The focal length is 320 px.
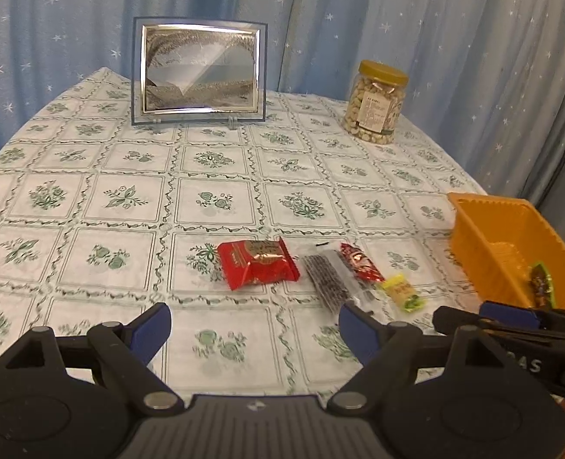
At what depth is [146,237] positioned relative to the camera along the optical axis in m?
0.294

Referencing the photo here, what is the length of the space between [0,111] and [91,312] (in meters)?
0.805

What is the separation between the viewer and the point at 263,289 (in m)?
0.279

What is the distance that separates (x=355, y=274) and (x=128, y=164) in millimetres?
300

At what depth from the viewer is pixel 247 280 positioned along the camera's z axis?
0.858 feet

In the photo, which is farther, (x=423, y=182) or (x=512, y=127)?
(x=512, y=127)

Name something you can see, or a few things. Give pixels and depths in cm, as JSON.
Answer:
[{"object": "table", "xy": [125, 198], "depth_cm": 32.7}]

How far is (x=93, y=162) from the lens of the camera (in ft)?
1.185

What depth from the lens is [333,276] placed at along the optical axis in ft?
0.920

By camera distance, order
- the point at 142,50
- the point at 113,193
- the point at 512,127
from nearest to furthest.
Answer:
the point at 113,193 < the point at 142,50 < the point at 512,127

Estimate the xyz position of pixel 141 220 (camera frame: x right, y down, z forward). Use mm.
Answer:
(-144, -10, 309)

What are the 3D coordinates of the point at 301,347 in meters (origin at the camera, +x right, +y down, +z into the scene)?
(0.016, 0.092, 0.243)

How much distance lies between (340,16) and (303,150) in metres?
0.482

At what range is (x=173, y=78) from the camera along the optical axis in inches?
17.25

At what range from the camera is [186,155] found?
41.3cm

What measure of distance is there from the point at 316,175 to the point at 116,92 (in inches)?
17.37

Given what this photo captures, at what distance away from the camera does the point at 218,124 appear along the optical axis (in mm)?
503

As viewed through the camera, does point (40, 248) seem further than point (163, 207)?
No
